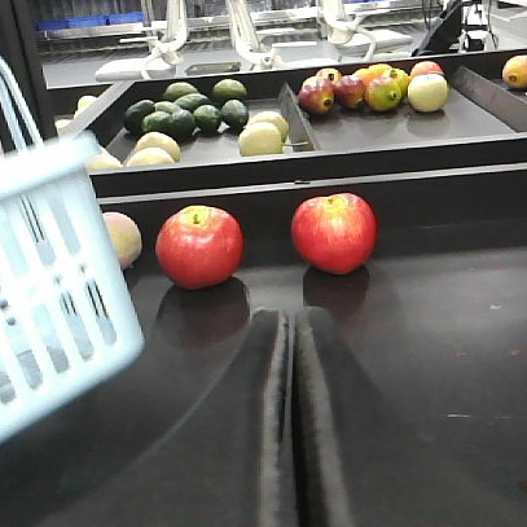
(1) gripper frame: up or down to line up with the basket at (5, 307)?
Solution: down
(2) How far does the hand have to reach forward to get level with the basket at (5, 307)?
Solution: approximately 25.7 cm
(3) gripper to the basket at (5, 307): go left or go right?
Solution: left
